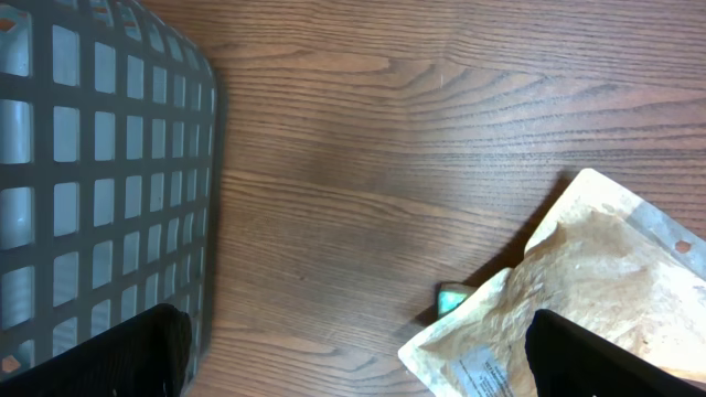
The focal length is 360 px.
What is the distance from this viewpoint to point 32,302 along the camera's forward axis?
0.534 ft

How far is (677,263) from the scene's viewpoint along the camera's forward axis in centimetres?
22.3

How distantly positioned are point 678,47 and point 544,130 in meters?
0.113

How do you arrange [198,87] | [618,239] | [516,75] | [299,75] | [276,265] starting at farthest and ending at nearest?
[276,265] > [299,75] > [516,75] > [198,87] > [618,239]

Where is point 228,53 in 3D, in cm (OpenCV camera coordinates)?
(-12.1, -14.1, 34.4)

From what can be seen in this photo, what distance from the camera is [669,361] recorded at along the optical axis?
20.4 cm

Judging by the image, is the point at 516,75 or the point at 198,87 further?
the point at 516,75

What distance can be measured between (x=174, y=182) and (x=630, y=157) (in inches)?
14.28

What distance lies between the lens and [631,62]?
28.5 cm

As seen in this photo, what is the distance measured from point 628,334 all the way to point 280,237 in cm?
28.2

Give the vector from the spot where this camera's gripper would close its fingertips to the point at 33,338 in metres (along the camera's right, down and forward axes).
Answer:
(-0.149, 0.031, 0.071)

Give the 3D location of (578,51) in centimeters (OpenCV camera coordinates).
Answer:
(18.4, -12.2, 29.1)

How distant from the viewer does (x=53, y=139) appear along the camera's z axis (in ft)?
0.532

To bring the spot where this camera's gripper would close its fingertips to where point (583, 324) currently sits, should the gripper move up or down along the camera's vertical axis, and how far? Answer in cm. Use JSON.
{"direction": "down", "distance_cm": 4.6}

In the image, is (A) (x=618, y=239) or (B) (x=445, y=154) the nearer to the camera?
(A) (x=618, y=239)

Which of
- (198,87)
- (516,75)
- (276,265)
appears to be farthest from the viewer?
(276,265)

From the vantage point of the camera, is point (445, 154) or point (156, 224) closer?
point (156, 224)

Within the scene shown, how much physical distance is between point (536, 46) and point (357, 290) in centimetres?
26.8

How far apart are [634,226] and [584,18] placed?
17.1 cm

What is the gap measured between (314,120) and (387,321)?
205mm

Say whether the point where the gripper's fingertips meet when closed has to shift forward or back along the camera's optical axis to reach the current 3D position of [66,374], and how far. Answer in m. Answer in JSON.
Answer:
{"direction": "back", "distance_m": 0.036}

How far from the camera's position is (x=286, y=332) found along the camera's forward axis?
37.0 centimetres

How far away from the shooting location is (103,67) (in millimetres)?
183

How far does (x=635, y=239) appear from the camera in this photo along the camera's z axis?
24.0 centimetres

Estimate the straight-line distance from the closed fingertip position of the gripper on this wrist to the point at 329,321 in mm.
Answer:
280

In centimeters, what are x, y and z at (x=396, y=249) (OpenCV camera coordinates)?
(4.0, 4.7, 33.8)

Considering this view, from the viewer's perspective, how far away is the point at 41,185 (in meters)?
0.159
